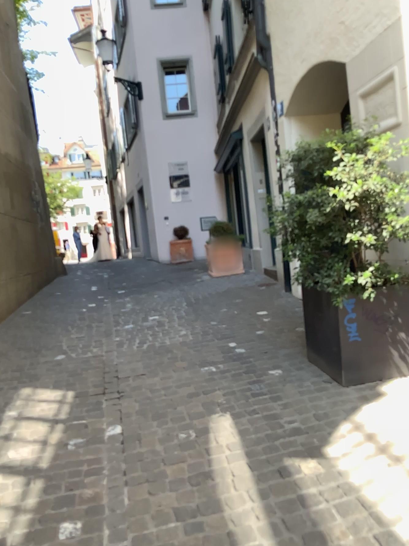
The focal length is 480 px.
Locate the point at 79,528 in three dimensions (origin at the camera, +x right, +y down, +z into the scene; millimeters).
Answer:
(-524, 1070, 2024)

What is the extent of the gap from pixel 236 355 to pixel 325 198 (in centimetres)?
161

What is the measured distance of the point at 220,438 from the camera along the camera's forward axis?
8.58 feet

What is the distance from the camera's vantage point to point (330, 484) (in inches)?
82.5

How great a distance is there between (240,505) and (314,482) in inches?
13.6

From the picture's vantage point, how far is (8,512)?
7.02 ft

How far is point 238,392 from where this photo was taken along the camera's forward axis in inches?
126

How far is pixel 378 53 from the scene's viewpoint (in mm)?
3466

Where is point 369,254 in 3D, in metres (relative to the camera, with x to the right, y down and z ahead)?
(0.99, -0.11, 2.91)

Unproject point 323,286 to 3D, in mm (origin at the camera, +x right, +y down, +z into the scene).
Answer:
(784, 88, 3177)

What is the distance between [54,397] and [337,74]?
368 cm

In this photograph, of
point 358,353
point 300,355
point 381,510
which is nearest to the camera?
point 381,510

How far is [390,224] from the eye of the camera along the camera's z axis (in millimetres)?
2760

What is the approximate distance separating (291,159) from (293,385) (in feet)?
5.09

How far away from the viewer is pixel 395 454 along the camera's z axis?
2.25 metres

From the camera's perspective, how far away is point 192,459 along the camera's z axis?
2.45m

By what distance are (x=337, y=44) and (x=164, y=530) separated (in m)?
3.84

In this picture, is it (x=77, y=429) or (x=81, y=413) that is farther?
(x=81, y=413)

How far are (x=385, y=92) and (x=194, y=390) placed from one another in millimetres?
2496

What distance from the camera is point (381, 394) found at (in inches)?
113

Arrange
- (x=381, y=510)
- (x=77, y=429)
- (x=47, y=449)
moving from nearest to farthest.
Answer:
(x=381, y=510) → (x=47, y=449) → (x=77, y=429)

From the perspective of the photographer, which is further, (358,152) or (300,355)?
(300,355)
